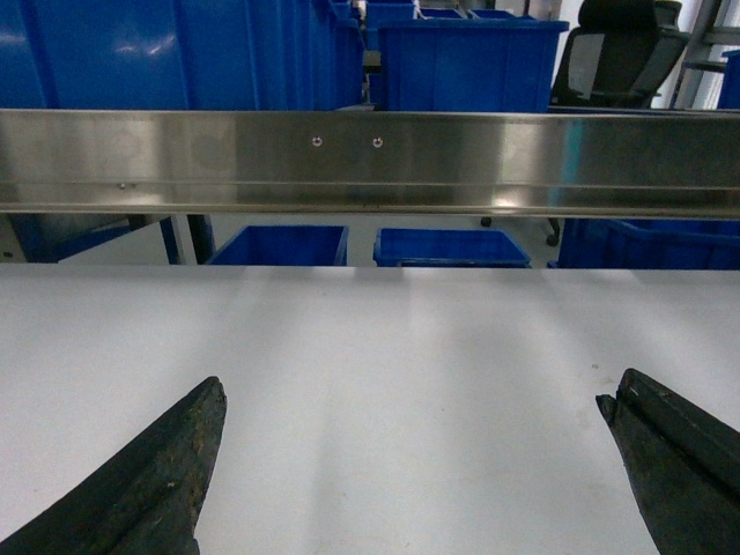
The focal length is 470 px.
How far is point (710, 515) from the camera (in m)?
0.076
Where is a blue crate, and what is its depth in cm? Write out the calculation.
Position in the image: (443, 64)
Edge pixels: (383, 64), (553, 64)
Span in pixels = 553 - 383 = 170 px
Physical span ≈ 32.2 cm
Distance = focal length * physical span / span in pixels = 470 * 32.2 / 170 = 89.0 cm
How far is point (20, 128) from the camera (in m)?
0.436
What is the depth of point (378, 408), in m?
0.358
